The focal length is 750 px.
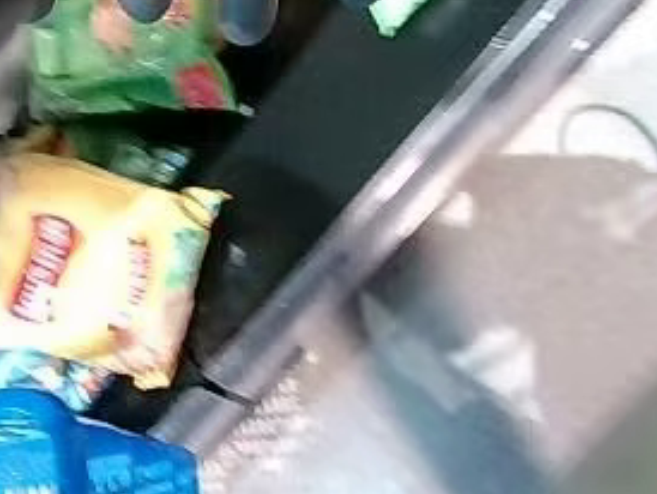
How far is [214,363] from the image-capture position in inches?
23.40

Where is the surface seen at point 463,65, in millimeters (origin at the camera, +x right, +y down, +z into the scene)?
(84, -118, 523)

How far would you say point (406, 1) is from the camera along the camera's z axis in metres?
0.534

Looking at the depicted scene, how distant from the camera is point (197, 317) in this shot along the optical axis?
59.5cm

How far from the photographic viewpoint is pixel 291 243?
0.569 meters

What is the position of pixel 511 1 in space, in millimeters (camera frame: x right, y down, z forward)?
(111, -156, 516)

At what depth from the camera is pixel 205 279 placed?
595 mm

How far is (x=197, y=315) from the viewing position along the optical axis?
595mm

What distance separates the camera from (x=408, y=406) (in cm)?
92.1

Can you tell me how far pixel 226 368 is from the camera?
0.596 meters

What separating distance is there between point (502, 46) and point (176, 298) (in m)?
0.283

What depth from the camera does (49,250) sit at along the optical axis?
0.528m

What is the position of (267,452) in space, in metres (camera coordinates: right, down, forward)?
(-0.079, 0.255, 0.983)
